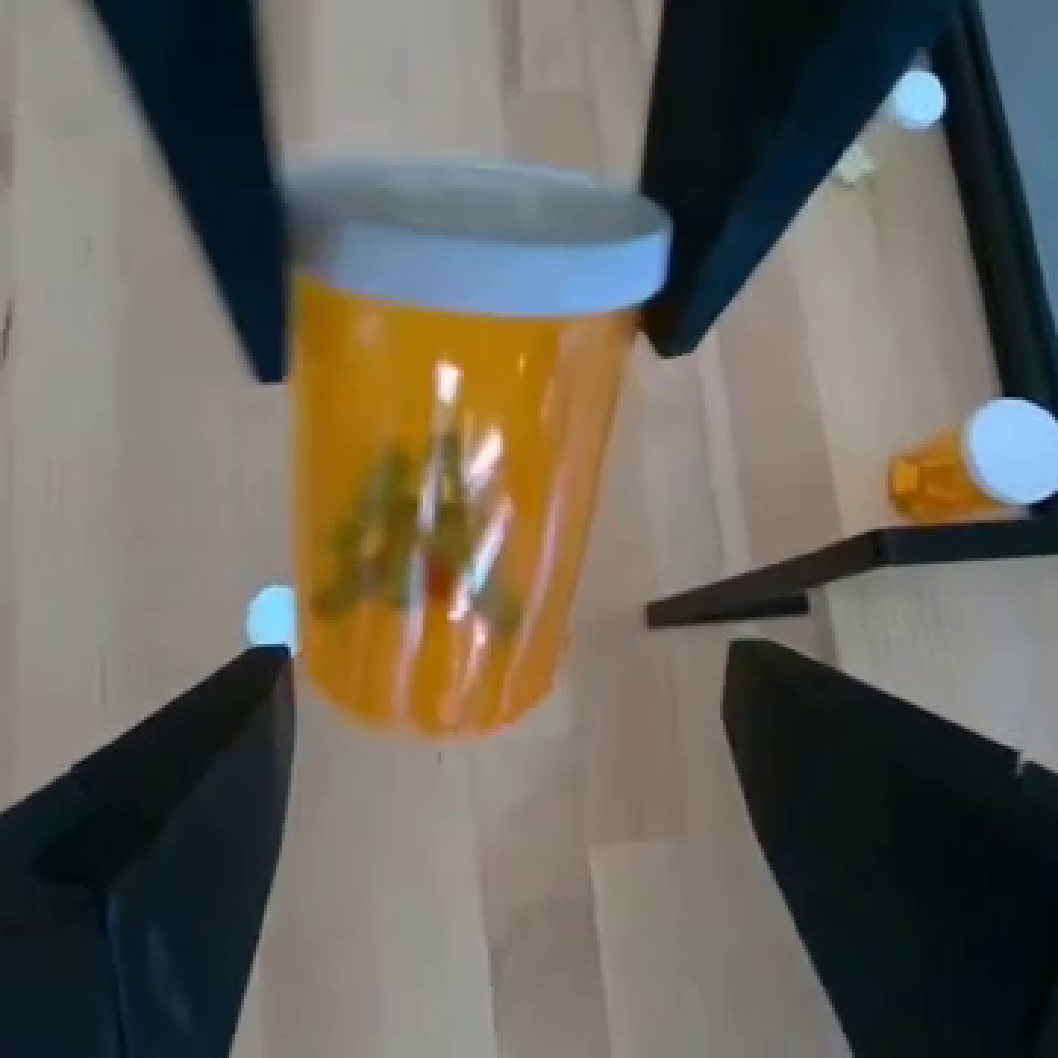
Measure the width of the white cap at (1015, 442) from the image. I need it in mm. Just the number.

44

